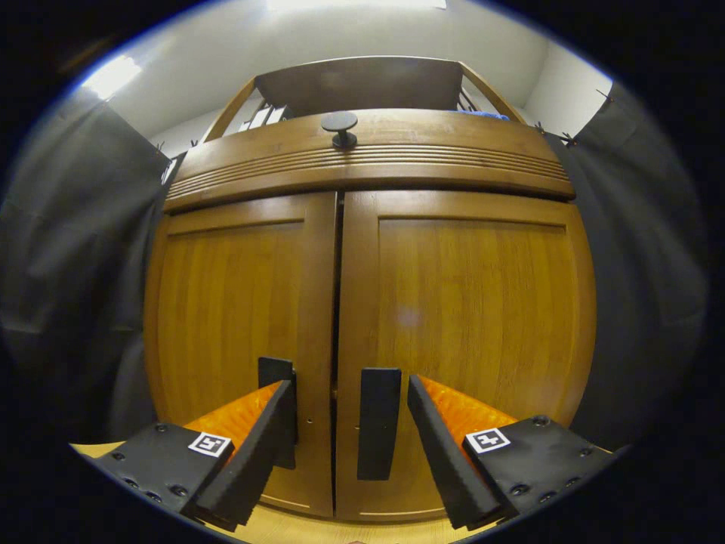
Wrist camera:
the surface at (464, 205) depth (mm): 228
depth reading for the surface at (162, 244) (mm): 254
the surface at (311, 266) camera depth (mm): 233
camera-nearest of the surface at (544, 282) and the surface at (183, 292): surface at (544, 282)
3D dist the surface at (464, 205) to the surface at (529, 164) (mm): 139
